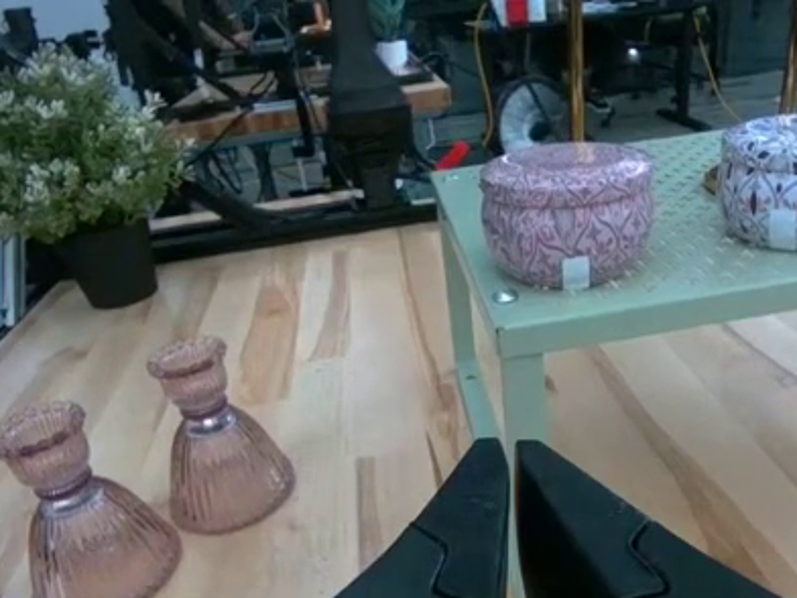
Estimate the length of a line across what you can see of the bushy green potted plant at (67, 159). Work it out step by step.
Actual size ≈ 15.3 cm
Opposite edges: (22, 239), (113, 78)
Size in pixels = √((113 - 22)² + (239 - 78)²) = 185 px
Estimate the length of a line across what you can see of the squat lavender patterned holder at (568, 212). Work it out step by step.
Actual size ≈ 5.9 cm
Opposite edges: (482, 220), (653, 211)
Size in pixels = √((653 - 482)² + (220 - 211)²) = 171 px
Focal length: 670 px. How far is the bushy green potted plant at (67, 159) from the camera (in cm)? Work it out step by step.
Depth = focal length · actual size / size in pixels = 670 · 15.3 / 185 = 55.4 cm
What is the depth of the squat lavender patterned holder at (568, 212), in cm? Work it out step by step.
Depth = focal length · actual size / size in pixels = 670 · 5.9 / 171 = 23.1 cm
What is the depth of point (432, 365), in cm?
46.9
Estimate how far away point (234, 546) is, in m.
0.337
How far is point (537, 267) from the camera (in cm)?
22.9
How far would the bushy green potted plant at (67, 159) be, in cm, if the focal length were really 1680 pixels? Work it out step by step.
Depth = focal length · actual size / size in pixels = 1680 · 15.3 / 185 = 138.9 cm
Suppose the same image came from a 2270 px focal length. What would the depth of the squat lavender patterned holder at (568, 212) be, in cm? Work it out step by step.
Depth = focal length · actual size / size in pixels = 2270 · 5.9 / 171 = 78.3 cm
